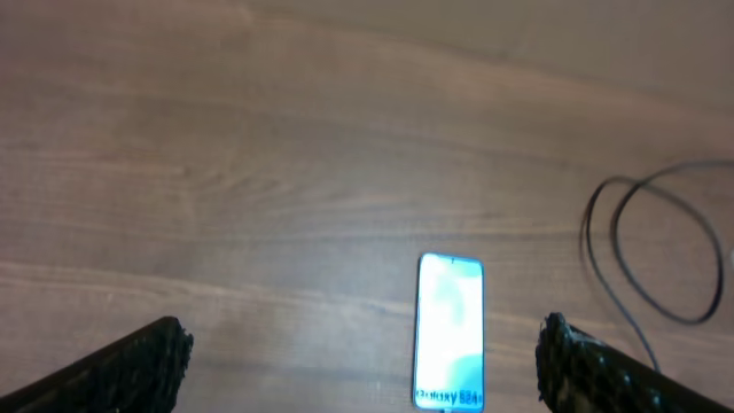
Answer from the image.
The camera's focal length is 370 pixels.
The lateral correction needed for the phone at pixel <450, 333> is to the right.
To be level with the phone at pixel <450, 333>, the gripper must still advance 23 cm.
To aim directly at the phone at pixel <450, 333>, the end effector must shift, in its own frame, down.
